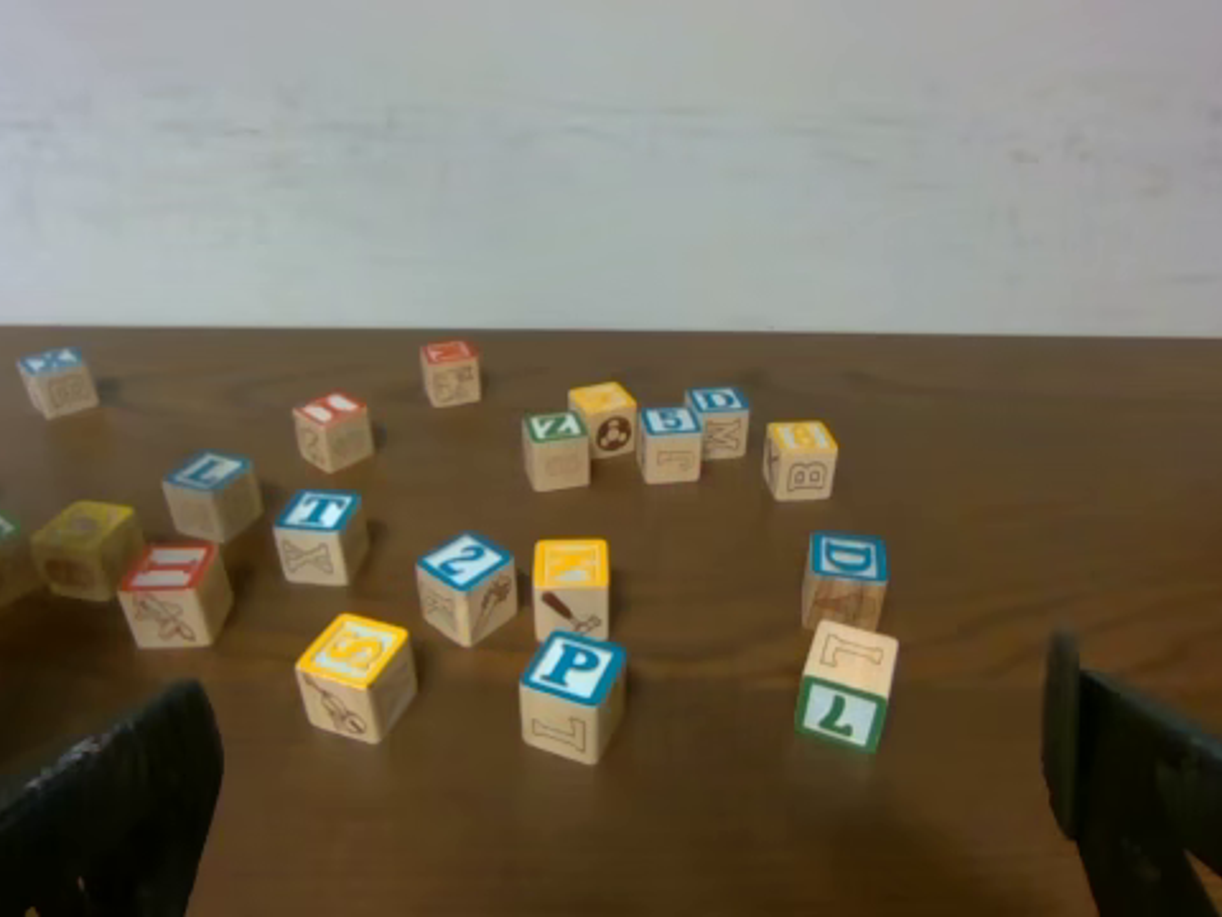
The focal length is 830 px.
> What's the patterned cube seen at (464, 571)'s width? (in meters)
The patterned cube seen at (464, 571): about 0.045 m.
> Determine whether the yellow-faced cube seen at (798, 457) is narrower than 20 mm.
nope
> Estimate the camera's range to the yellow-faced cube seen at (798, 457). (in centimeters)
42.7 cm or so.
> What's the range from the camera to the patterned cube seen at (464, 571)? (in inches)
About 13.2 in.
